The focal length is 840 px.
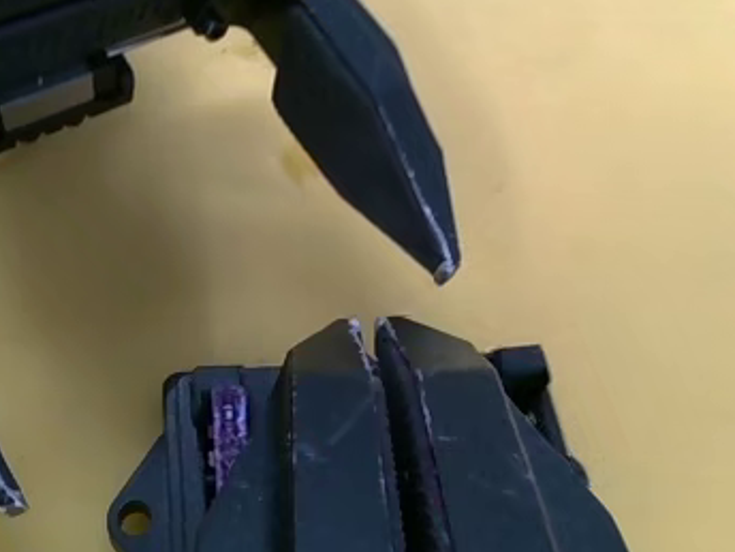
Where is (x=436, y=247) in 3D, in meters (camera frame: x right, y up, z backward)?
(0.011, 0.005, -0.137)

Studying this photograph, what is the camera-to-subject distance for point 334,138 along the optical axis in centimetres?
15.1

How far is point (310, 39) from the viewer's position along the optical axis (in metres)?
0.14

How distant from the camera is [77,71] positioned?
0.480 feet

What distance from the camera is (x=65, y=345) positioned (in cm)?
15.3

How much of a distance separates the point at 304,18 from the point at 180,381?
66 mm

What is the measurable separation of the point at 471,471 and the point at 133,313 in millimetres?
105

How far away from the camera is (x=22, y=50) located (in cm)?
13.6

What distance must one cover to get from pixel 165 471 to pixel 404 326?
62 mm

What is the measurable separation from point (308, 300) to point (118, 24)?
0.06 metres

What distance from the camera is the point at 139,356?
6.08 inches

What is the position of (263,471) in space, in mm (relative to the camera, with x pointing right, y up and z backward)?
(-9, -16, -68)

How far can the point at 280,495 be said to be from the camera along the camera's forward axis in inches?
2.60

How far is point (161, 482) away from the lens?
13.8cm

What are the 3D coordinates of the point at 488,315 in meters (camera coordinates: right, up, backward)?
(0.024, -0.008, -0.170)

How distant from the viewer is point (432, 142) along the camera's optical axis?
139 mm

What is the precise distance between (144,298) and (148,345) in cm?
1.0

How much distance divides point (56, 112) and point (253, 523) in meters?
0.11
